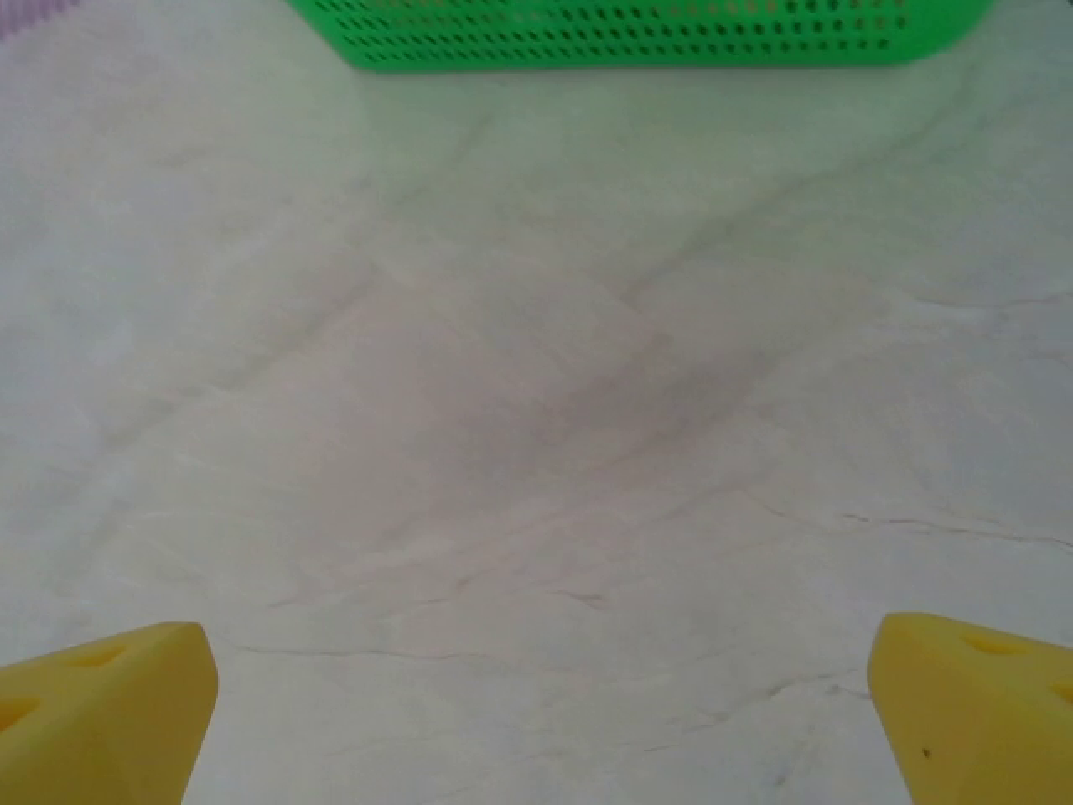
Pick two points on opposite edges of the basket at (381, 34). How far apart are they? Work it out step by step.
True size ≈ 28.0 cm
Opposite edges: (324, 36), (958, 36)
Size in pixels = 958 − 324 = 634 px
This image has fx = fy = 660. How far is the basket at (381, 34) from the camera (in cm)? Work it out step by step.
Depth = focal length × true size / size in pixels = 660 × 28.0 / 634 = 29.1 cm
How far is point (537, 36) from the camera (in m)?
0.294
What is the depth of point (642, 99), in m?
0.302
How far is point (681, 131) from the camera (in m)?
0.290
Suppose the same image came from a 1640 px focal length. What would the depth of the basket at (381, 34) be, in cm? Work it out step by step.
Depth = focal length × true size / size in pixels = 1640 × 28.0 / 634 = 72.4 cm
